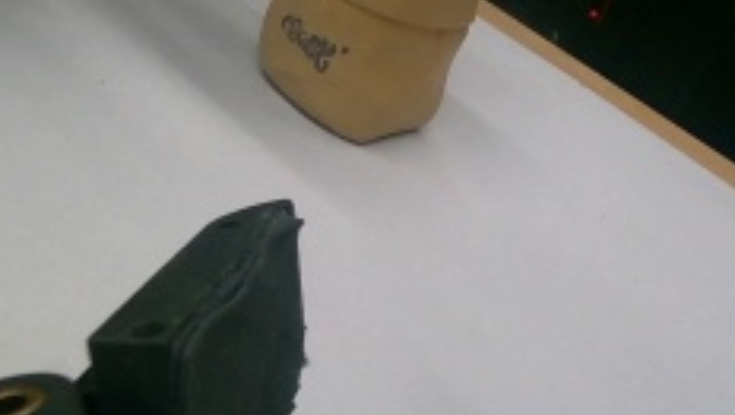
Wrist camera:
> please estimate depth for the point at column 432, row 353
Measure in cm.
Around 21.3 cm
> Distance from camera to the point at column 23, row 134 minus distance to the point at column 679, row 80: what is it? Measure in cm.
Around -135.5 cm
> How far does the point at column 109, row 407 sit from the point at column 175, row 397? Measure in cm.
Around 0.6 cm
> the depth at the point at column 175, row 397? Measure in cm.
Around 6.5 cm
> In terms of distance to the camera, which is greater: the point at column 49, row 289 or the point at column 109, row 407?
The point at column 49, row 289
